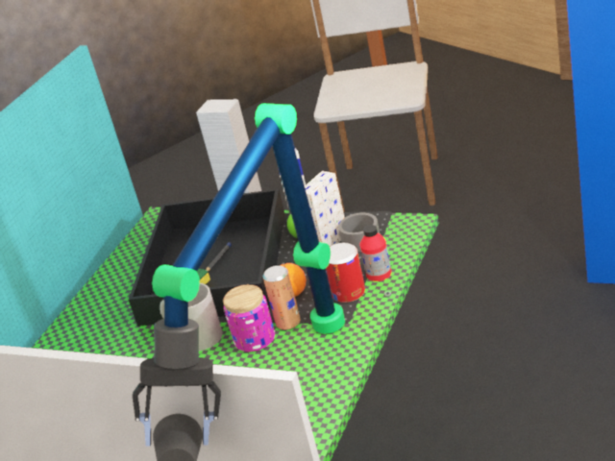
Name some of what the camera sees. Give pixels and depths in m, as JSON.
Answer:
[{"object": "cup", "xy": [177, 438], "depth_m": 1.779}, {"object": "box", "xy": [326, 206], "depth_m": 2.427}]

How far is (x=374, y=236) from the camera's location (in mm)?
2289

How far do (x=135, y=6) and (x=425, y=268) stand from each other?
195.9 centimetres

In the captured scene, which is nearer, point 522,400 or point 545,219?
point 522,400

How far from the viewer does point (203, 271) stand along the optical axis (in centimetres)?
245.1

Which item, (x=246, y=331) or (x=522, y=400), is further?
(x=522, y=400)

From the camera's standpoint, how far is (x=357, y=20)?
172.14 inches

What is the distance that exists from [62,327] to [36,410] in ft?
1.330

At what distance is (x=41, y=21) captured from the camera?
15.384 feet

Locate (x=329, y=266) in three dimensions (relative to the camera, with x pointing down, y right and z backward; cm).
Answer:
(7.6, 4.6, -224.4)

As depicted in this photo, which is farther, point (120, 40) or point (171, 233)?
point (120, 40)

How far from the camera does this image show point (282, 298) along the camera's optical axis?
219.9 cm

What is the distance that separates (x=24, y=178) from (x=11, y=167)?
2.05 inches

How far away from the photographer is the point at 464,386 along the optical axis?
3.395 metres

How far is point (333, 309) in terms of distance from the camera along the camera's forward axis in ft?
7.228

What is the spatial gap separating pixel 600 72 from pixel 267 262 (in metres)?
1.441

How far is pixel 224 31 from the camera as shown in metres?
5.279

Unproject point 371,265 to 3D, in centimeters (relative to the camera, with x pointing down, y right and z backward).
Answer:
(7.6, 13.9, -231.1)
